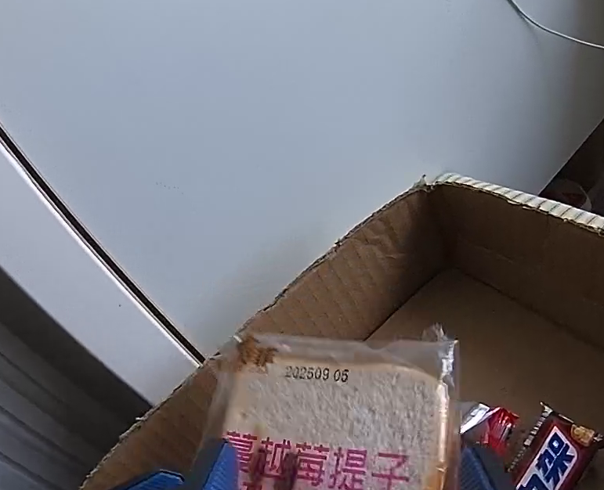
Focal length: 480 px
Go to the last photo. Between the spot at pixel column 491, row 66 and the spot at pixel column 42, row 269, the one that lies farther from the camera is the spot at pixel column 491, row 66.
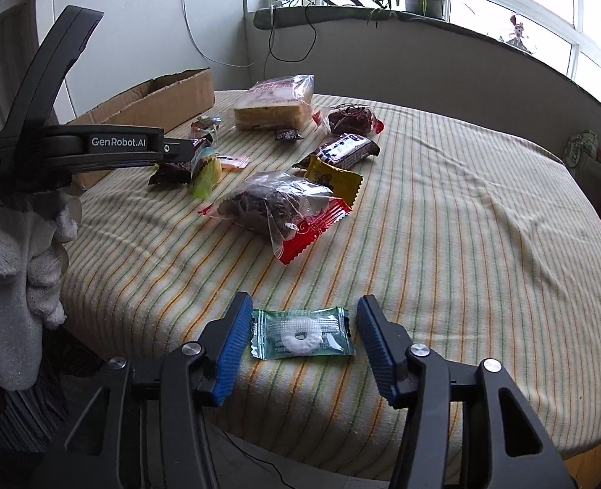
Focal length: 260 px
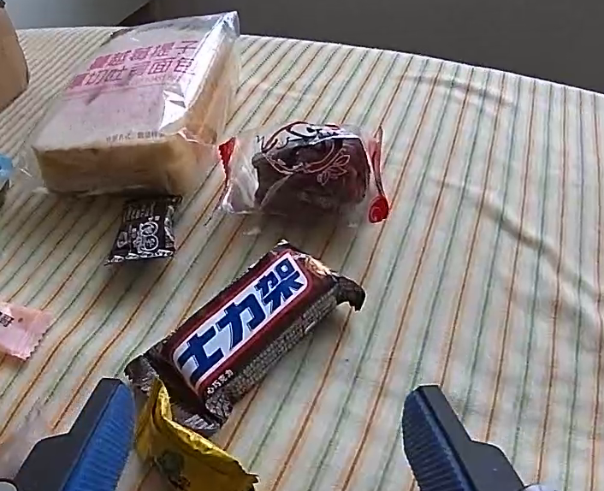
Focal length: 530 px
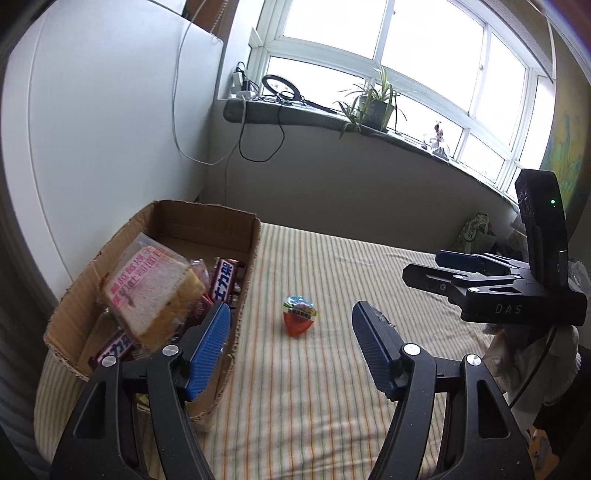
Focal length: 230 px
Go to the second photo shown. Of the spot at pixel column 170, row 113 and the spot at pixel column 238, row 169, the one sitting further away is the spot at pixel column 170, row 113.
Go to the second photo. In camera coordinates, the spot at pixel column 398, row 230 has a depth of 16.0 centimetres.
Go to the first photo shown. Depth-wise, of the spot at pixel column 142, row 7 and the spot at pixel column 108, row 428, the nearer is the spot at pixel column 142, row 7.
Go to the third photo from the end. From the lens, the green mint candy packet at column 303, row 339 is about 11.0 centimetres away.
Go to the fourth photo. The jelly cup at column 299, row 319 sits 24.3 centimetres from the camera.
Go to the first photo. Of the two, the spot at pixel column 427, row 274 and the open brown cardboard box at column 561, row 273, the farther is the spot at pixel column 427, row 274.
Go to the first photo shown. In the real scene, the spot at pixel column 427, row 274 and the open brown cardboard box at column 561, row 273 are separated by 8.4 centimetres, point to point.
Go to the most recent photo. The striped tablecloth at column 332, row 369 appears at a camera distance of 21.0 centimetres.
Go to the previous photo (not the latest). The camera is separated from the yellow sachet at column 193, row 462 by 13.0 centimetres.
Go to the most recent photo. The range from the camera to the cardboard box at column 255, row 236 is 28.4 centimetres.
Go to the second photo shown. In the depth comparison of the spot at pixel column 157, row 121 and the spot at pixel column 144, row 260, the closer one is the spot at pixel column 144, row 260.
